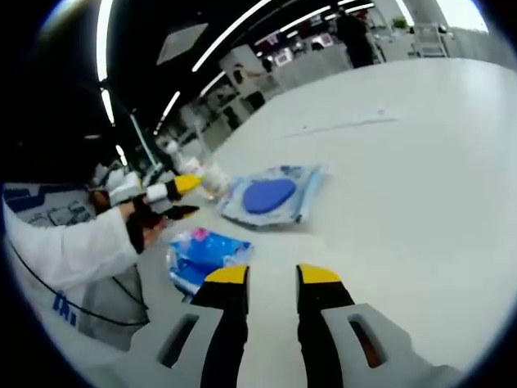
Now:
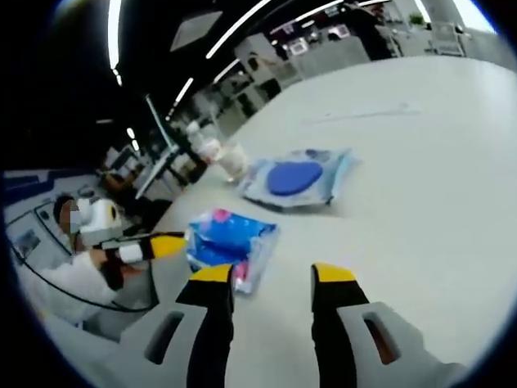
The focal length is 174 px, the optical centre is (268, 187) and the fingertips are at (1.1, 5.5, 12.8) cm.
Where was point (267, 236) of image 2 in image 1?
[242, 254]
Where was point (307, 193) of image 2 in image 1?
[280, 211]
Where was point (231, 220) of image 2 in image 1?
[210, 239]
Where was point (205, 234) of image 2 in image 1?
[186, 253]
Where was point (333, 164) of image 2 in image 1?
[305, 181]
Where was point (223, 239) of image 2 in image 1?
[202, 258]
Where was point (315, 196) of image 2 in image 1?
[286, 214]
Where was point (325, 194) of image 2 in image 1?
[295, 212]
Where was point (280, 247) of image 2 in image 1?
[254, 265]
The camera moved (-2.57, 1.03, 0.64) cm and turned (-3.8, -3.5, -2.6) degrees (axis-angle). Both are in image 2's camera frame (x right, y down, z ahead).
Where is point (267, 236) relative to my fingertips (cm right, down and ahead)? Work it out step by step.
Same point in image 1: (242, 254)
Lens distortion: too large to triangulate
Estimated depth ≈ 22.3 cm
Right of the camera = (x - centre x) * depth / focal length = (267 - 268) * 22.3 / 174 = -0.1 cm
Down from the camera = (y - centre y) * depth / focal length = (236 - 187) * 22.3 / 174 = 6.3 cm
Offset = (right, down, depth) - fingertips = (-0.1, 6.3, 22.3) - (1.1, 5.5, 12.8) = (-1.2, 0.8, 9.5) cm
If I closed now, would that point be between the fingertips? no
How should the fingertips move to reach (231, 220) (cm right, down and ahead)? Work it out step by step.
Same point in image 1: (210, 239)
Lens distortion: too large to triangulate
Estimated depth ≈ 26.9 cm
Right of the camera ≈ -6.0 cm
Down from the camera ≈ 5.3 cm
Offset = (right, down, depth) - fingertips = (-6.0, 5.3, 26.9) - (1.1, 5.5, 12.8) = (-7.1, -0.2, 14.1) cm
If I closed now, would that point be between the fingertips? no
